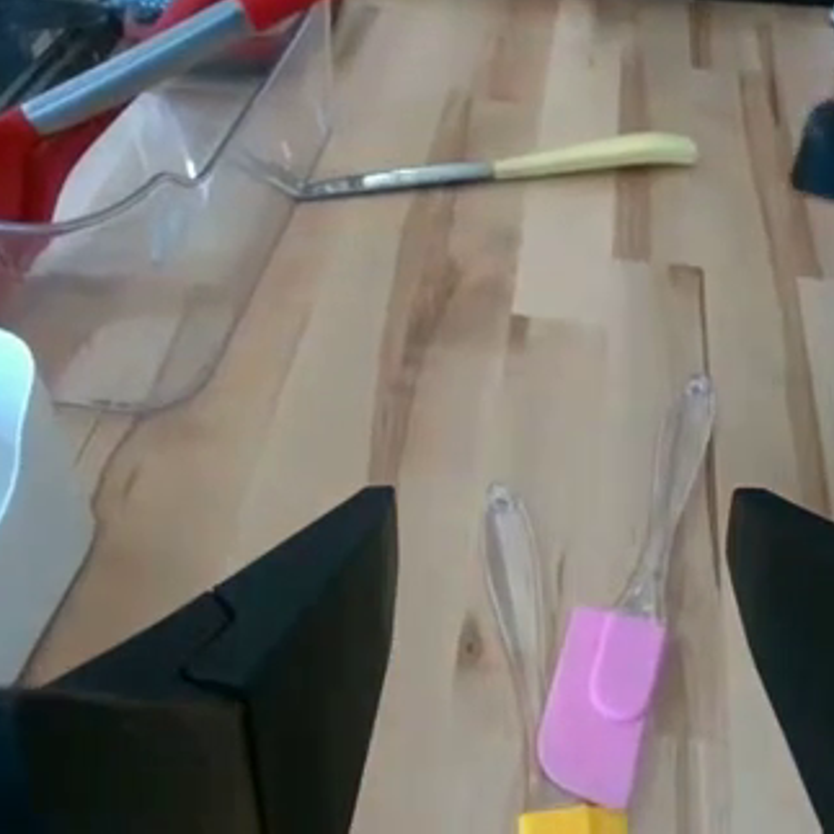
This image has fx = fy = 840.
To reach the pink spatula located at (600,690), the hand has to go right.
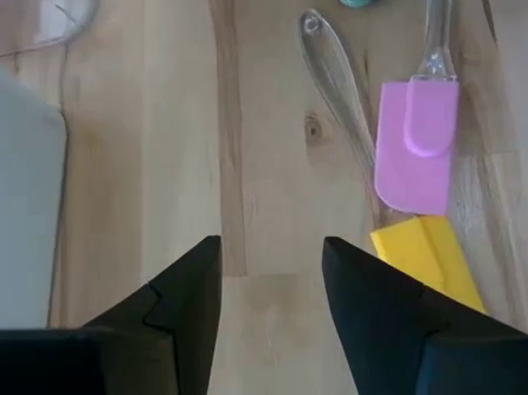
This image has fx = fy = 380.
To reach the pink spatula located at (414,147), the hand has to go right.
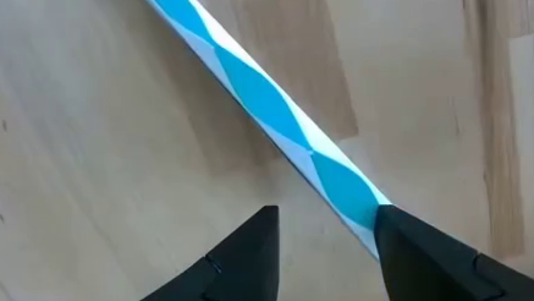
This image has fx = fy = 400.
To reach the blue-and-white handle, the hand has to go left.
